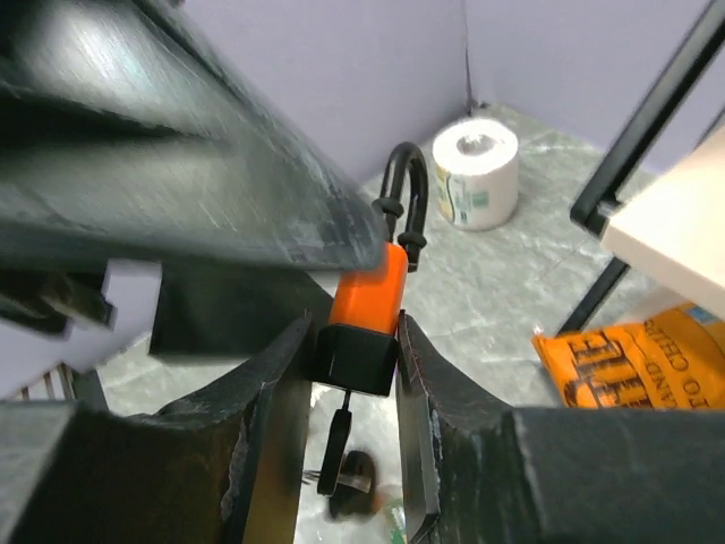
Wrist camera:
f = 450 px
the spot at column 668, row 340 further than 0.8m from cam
No
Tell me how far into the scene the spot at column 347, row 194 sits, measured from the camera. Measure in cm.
7.9cm
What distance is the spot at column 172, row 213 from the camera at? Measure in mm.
72mm
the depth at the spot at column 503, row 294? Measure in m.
0.505m
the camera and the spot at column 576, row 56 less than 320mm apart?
No
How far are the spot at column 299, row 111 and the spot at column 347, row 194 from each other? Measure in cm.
53.0cm
